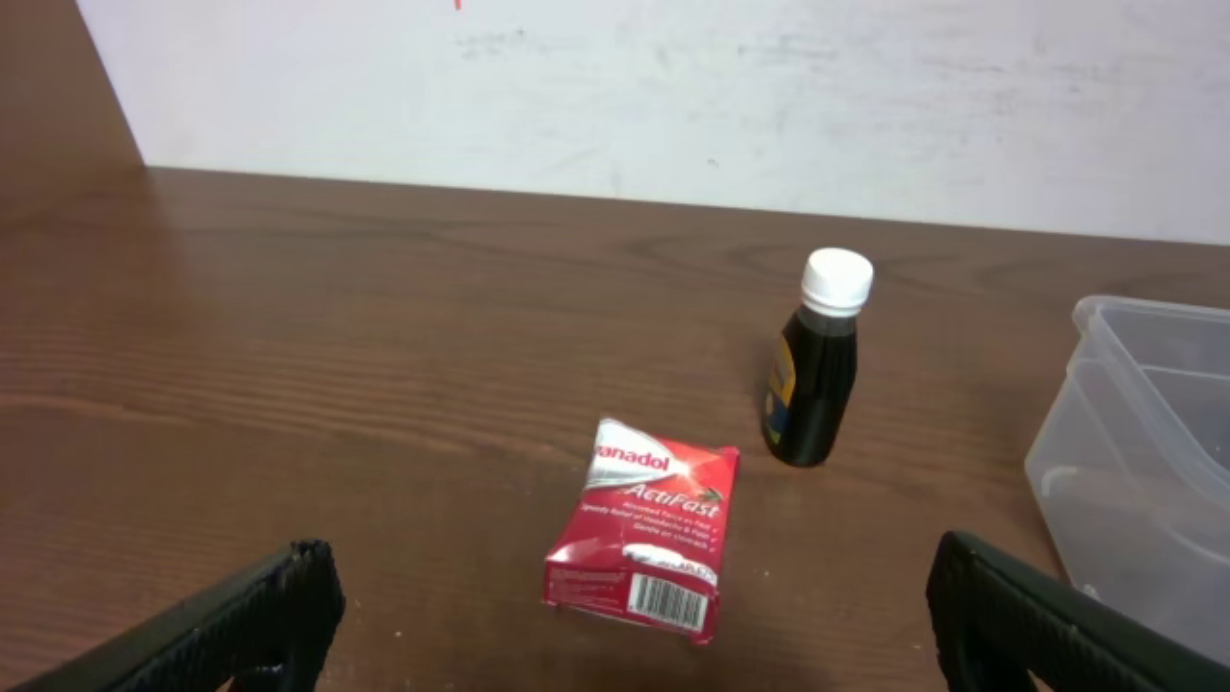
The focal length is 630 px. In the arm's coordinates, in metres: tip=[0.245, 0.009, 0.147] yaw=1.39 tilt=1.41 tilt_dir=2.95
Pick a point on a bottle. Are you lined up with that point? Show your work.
Bottle: pixel (810, 387)
Spot straight below the gripper: below the picture
Error right in the picture ≈ 0.097 m
Error up in the picture ≈ 0.172 m
Picture right, in the arm's axes = (cos(yaw), sin(yaw)) = (cos(1.39), sin(1.39)) = (0.180, 0.984)
Picture up, in the arm's axes = (-sin(yaw), cos(yaw)) = (-0.984, 0.180)
Move = error right × picture right + error up × picture up = 0.097 × (0.180, 0.984) + 0.172 × (-0.984, 0.180) = (-0.152, 0.126) m
New position = tip + move = (0.245, 0.009) + (-0.152, 0.126) = (0.093, 0.135) m
Length of the move = √((-0.152)² + 0.126²) = 0.197 m
Lined up (within 0.02 m)? 0.197 ≥ 0.02, so no
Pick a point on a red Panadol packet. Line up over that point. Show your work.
Red Panadol packet: pixel (635, 560)
Spot straight below the gripper: below the picture
Error right in the picture ≈ 0.014 m
Error up in the picture ≈ 0.091 m
Picture right, in the arm's axes = (cos(yaw), sin(yaw)) = (cos(1.39), sin(1.39)) = (0.180, 0.984)
Picture up, in the arm's axes = (-sin(yaw), cos(yaw)) = (-0.984, 0.180)
Move = error right × picture right + error up × picture up = 0.014 × (0.180, 0.984) + 0.091 × (-0.984, 0.180) = (-0.087, 0.030) m
New position = tip + move = (0.245, 0.009) + (-0.087, 0.030) = (0.158, 0.039) m
Length of the move = √((-0.087)² + 0.030²) = 0.092 m
Lined up already (within 0.02 m)? 0.092 ≥ 0.02, so no
